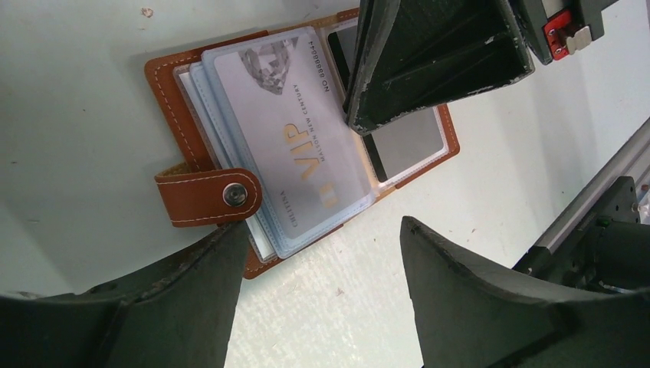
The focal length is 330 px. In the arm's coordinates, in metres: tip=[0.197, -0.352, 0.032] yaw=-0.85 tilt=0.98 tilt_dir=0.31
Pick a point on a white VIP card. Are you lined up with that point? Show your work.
White VIP card: pixel (299, 130)
Where the gripper would land, going straight down: (311, 221)
Gap right in the image ≈ -0.007 m
Gap up in the image ≈ 0.043 m
Image right, in the arm's axes = (cos(yaw), sin(yaw)) = (cos(-0.85), sin(-0.85)) = (0.660, -0.751)
Image up, in the arm's axes = (-sin(yaw), cos(yaw)) = (0.751, 0.660)
Move = gap right × image right + gap up × image up = -0.007 × (0.660, -0.751) + 0.043 × (0.751, 0.660) = (0.028, 0.034) m
New position = tip + move = (0.197, -0.352) + (0.028, 0.034) = (0.225, -0.318) m
Length of the move = √(0.028² + 0.034²) = 0.044 m
Lined up (within 0.02 m)? 0.044 ≥ 0.02, so no
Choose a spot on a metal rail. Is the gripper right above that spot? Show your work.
Metal rail: pixel (599, 192)
Where the gripper would land, going straight down: (311, 221)
Gap right in the image ≈ 0.337 m
Gap up in the image ≈ 0.005 m
Image right, in the arm's axes = (cos(yaw), sin(yaw)) = (cos(-0.85), sin(-0.85)) = (0.660, -0.751)
Image up, in the arm's axes = (-sin(yaw), cos(yaw)) = (0.751, 0.660)
Move = gap right × image right + gap up × image up = 0.337 × (0.660, -0.751) + 0.005 × (0.751, 0.660) = (0.226, -0.250) m
New position = tip + move = (0.197, -0.352) + (0.226, -0.250) = (0.423, -0.602) m
Length of the move = √(0.226² + (-0.250)²) = 0.337 m
Lined up (within 0.02 m)? 0.337 ≥ 0.02, so no
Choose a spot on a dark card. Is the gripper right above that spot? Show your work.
Dark card: pixel (406, 146)
Where the gripper would land, going straight down: (311, 221)
Gap right in the image ≈ 0.065 m
Gap up in the image ≈ 0.040 m
Image right, in the arm's axes = (cos(yaw), sin(yaw)) = (cos(-0.85), sin(-0.85)) = (0.660, -0.751)
Image up, in the arm's axes = (-sin(yaw), cos(yaw)) = (0.751, 0.660)
Move = gap right × image right + gap up × image up = 0.065 × (0.660, -0.751) + 0.040 × (0.751, 0.660) = (0.073, -0.022) m
New position = tip + move = (0.197, -0.352) + (0.073, -0.022) = (0.270, -0.374) m
Length of the move = √(0.073² + (-0.022)²) = 0.076 m
Lined up (within 0.02 m)? 0.076 ≥ 0.02, so no
